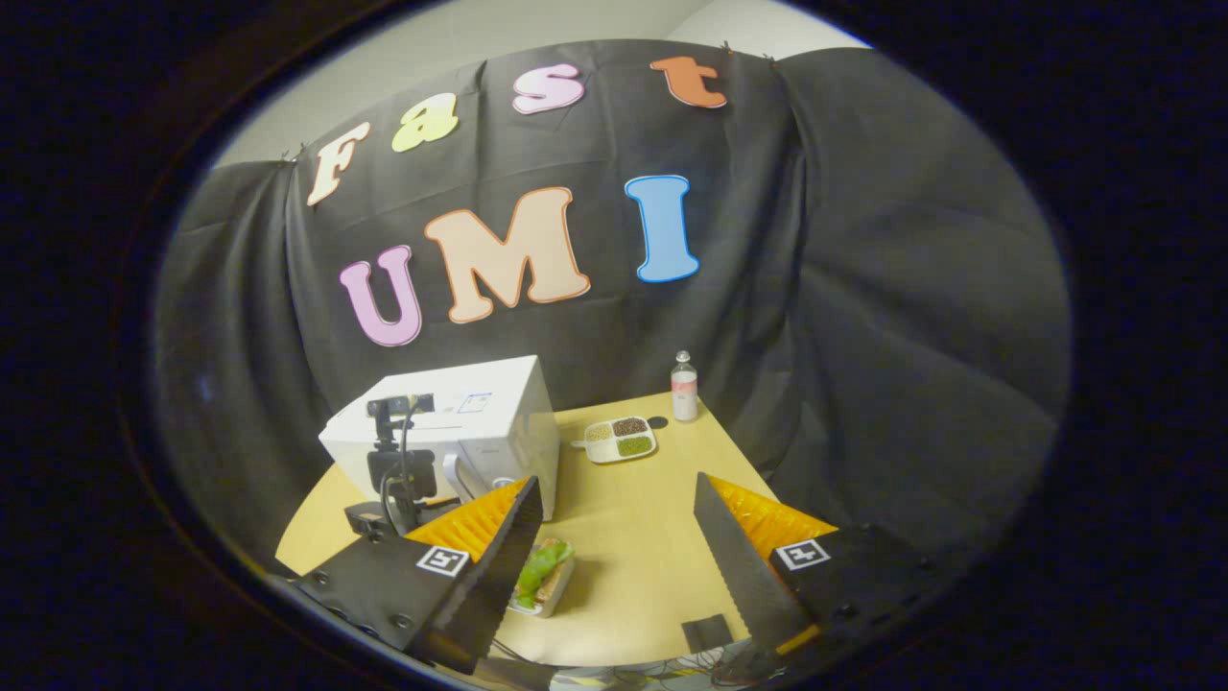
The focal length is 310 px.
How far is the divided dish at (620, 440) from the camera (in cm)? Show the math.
Actual span ≈ 17.1 cm
Edges: (579, 447), (652, 433)
Span in the image = √((652 − 579)² + (447 − 433)²) = 74 px
Distance = focal length × actual span / span in the image = 310 × 17.1 / 74 = 71.6 cm
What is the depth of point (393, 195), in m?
0.549
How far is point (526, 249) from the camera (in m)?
0.652
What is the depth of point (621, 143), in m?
0.560
